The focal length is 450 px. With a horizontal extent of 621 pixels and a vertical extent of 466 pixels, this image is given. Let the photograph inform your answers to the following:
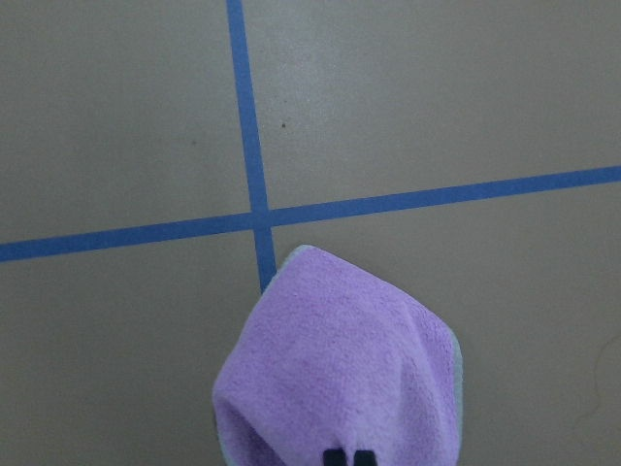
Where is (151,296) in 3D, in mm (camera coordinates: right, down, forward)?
(-87, 35, 244)

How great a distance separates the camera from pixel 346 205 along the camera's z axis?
0.264 m

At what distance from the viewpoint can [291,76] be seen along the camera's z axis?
28.0cm

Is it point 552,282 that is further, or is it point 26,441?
point 552,282

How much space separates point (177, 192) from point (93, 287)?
2.69 inches

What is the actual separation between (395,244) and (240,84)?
13.5cm

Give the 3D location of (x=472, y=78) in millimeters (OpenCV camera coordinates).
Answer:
(104, -99, 290)

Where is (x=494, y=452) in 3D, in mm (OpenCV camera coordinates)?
(97, 118, 239)

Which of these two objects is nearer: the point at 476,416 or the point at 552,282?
the point at 476,416

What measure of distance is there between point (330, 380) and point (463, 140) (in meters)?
0.174

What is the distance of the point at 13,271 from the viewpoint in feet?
0.793

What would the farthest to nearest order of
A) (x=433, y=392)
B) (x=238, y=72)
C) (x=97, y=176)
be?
1. (x=238, y=72)
2. (x=97, y=176)
3. (x=433, y=392)

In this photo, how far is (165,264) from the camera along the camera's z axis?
24.8 cm

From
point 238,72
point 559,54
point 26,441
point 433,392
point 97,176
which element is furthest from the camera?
point 559,54

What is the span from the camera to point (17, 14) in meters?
0.276

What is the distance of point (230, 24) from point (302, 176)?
111 millimetres

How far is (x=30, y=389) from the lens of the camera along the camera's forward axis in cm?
22.9

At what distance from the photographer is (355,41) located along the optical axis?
0.950ft

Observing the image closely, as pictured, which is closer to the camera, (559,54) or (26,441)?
(26,441)

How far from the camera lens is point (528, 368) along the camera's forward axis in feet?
0.822

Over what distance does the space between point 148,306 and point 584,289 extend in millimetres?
250

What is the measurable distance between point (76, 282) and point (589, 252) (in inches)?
11.65

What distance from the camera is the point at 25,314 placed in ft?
0.779
